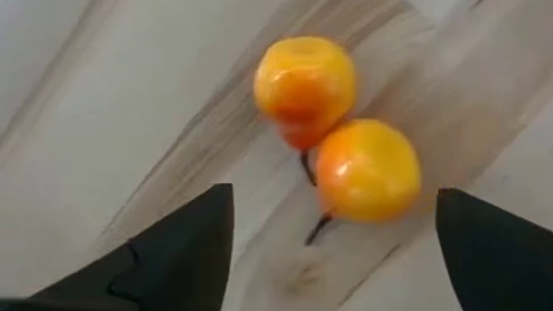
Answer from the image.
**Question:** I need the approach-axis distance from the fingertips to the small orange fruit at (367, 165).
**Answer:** 2.0 cm from the fingertips.

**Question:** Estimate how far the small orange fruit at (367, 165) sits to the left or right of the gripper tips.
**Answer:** 1.0 cm to the right, approximately.

